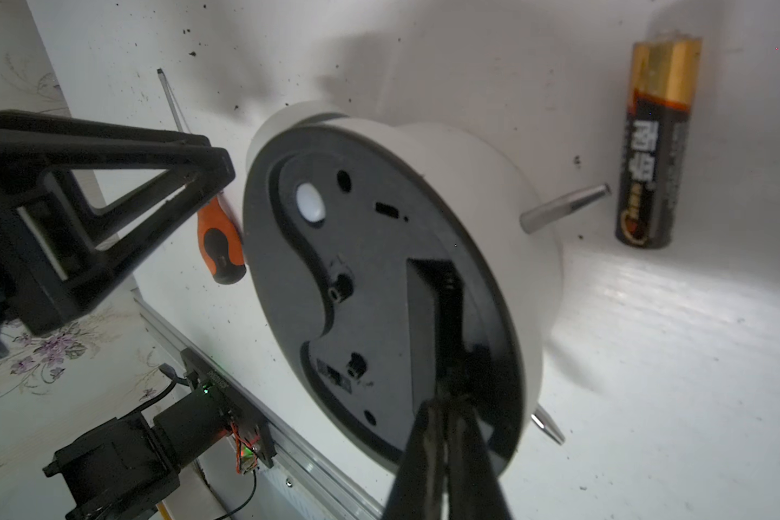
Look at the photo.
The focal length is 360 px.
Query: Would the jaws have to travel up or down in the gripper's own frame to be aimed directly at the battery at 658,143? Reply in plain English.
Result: In the gripper frame, the vertical direction toward the battery at 658,143 is up.
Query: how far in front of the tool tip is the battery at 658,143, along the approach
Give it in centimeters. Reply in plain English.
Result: Ignoring sideways offset, the battery at 658,143 is ahead of the fingertips along the tool axis by 2 cm.
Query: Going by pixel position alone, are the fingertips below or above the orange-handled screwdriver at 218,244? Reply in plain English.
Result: In the photo, the fingertips are below the orange-handled screwdriver at 218,244.
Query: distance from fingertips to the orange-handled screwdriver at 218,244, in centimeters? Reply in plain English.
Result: The straight-line distance between the gripper tips and the orange-handled screwdriver at 218,244 is 23 cm.
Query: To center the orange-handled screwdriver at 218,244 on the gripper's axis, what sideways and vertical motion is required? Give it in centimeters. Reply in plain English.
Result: The in-plane displacement from the gripper axis to the orange-handled screwdriver at 218,244 amounts to 16 cm left and 5 cm down.
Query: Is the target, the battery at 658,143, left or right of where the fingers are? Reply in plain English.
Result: The battery at 658,143 is positioned to the gripper's right.
